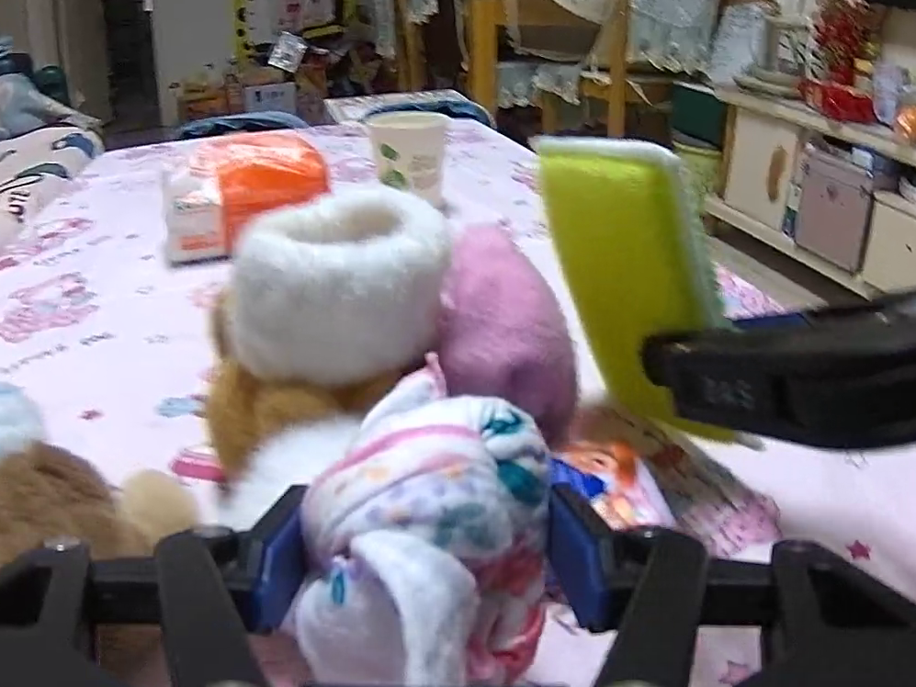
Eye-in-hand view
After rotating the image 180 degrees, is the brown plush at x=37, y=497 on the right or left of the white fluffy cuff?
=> Right.
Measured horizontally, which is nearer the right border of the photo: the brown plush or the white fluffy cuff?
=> The white fluffy cuff.
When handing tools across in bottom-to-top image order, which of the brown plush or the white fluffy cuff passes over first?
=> The brown plush.
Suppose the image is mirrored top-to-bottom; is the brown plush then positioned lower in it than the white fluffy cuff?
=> No.
